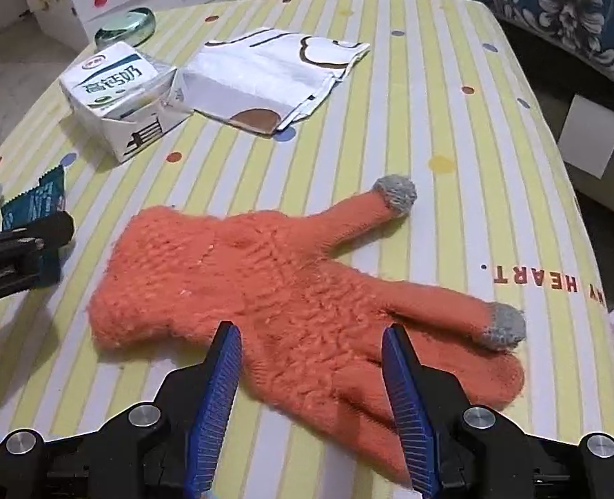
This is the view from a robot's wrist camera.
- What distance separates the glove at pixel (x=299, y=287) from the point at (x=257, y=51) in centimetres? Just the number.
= 21.0
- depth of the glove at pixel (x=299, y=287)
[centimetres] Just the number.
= 18.0
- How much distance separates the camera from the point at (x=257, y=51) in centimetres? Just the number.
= 30.1
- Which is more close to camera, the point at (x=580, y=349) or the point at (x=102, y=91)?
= point at (x=580, y=349)
